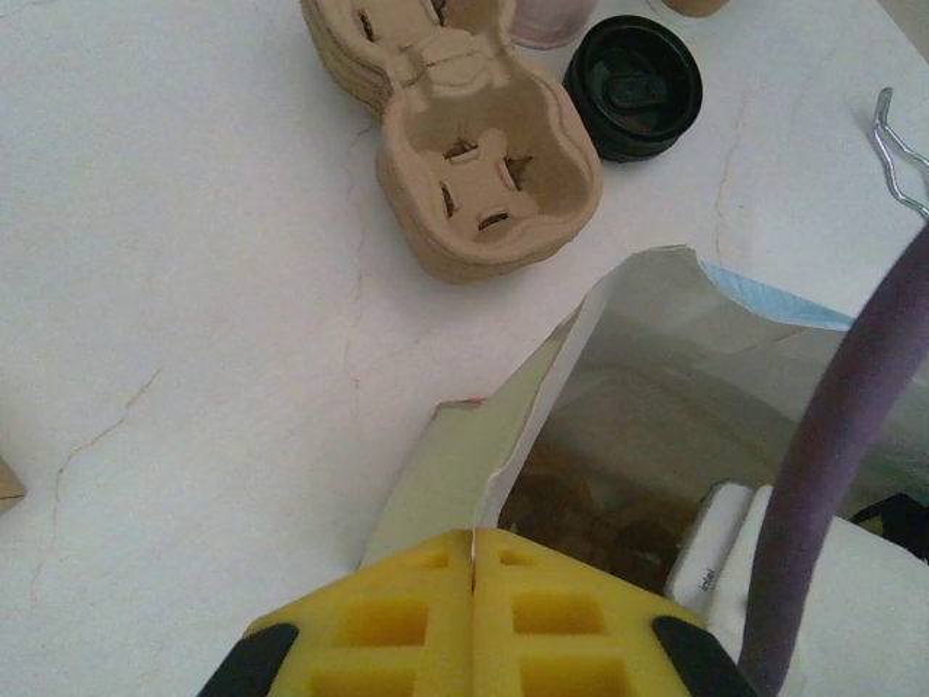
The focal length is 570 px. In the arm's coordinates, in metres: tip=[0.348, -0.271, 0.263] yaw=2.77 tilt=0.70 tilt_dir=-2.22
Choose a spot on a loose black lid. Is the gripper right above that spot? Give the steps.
Loose black lid: at (635, 87)
Where the gripper would land: (376, 501)
Offset right in the image ≈ 0.164 m
Offset up in the image ≈ 0.269 m
Image right, in the arm's axes = (cos(yaw), sin(yaw)) = (cos(2.77), sin(2.77)) = (-0.932, 0.363)
Image up, in the arm's axes = (-sin(yaw), cos(yaw)) = (-0.363, -0.932)
Move = offset right × image right + offset up × image up = 0.164 × (-0.932, 0.363) + 0.269 × (-0.363, -0.932) = (-0.250, -0.191) m
Target = tip + move = (0.348, -0.271) + (-0.250, -0.191) = (0.098, -0.462) m
Length of the move = √((-0.250)² + (-0.191)²) = 0.315 m
Lined up (within 0.02 m)? 0.315 ≥ 0.02, so no
